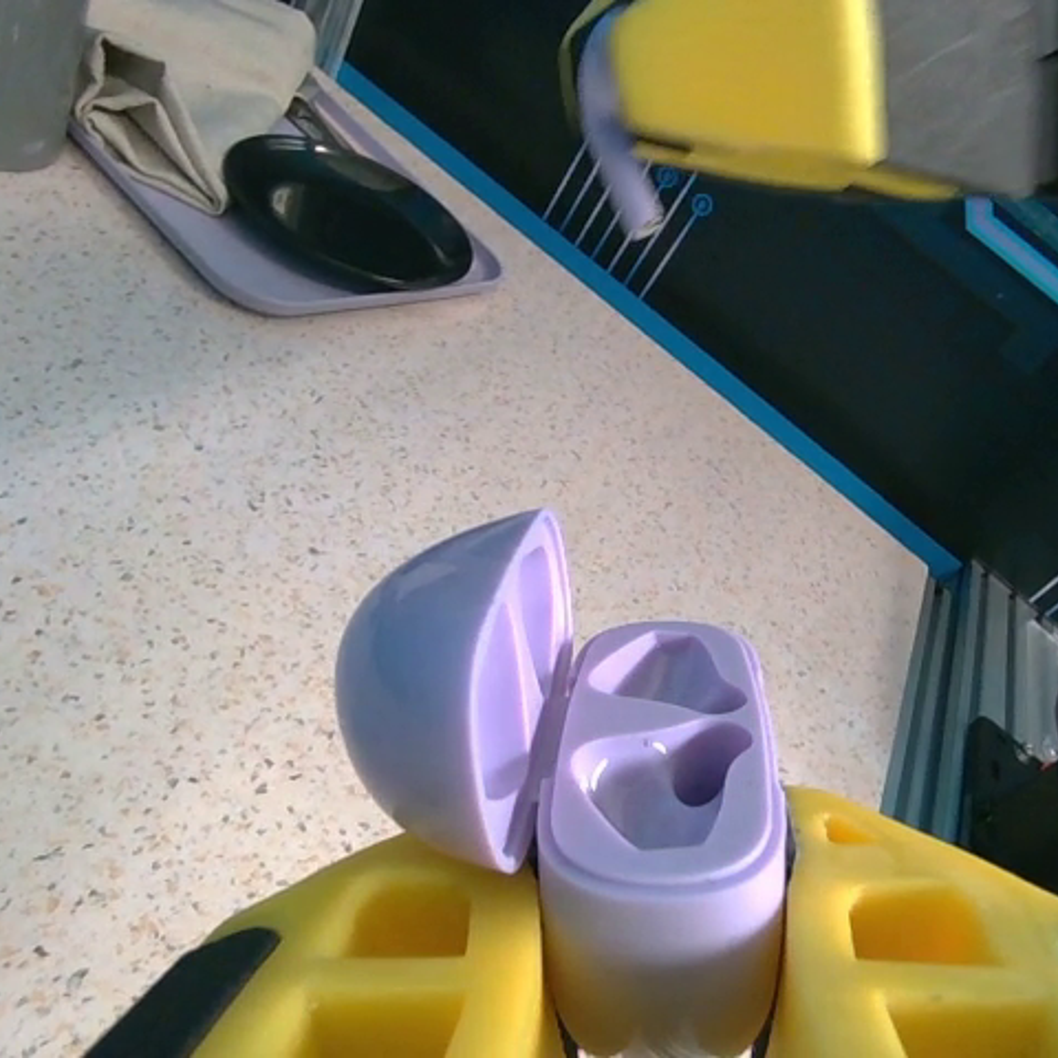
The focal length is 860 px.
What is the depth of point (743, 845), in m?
0.06
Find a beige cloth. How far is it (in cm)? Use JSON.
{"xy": [221, 93], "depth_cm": 54.0}
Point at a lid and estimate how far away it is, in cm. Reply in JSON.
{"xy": [457, 649], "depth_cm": 6.4}
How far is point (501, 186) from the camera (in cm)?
75.5
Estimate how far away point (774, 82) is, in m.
0.12
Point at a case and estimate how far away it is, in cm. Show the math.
Location: (618, 765)
Edges: (424, 554), (774, 979)
Size in pixels = √((774 - 424)² + (979 - 554)²) = 551 px
Actual size ≈ 4.5 cm
Depth = focal length × actual size / size in pixels = 860 × 4.5 / 551 = 7.0 cm
